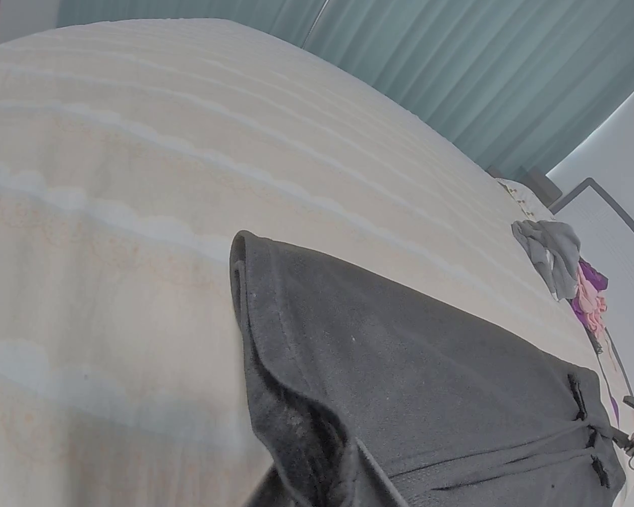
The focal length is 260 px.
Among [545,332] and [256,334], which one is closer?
[256,334]

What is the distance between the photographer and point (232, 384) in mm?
82

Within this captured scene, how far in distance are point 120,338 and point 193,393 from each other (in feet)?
0.104

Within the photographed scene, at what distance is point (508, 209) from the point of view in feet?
2.527

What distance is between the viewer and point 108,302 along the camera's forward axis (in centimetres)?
7.8

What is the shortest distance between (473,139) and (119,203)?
1824mm

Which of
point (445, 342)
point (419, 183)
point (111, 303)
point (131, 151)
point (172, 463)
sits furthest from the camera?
point (419, 183)

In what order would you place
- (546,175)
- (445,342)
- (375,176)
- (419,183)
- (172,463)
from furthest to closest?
(546,175) → (419,183) → (375,176) → (445,342) → (172,463)

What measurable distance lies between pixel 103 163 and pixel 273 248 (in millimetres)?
106

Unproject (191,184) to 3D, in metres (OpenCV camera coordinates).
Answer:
(-0.068, -0.039, 0.137)

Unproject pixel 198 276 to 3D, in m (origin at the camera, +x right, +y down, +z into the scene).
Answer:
(-0.049, 0.008, 0.104)

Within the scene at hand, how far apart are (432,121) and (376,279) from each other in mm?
1602

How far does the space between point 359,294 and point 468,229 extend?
0.269 meters

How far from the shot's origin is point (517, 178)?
156.7 centimetres

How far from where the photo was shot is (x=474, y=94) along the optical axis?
4.079 ft

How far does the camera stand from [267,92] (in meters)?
0.303

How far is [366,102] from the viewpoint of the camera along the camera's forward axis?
2.002 feet

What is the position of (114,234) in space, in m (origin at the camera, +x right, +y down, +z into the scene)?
(-0.086, -0.012, 0.096)

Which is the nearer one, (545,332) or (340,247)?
(340,247)

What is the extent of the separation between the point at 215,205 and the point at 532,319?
1.264 ft

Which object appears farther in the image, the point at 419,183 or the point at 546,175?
the point at 546,175

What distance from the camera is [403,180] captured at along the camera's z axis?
0.313m

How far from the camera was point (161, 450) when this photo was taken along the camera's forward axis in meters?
0.055
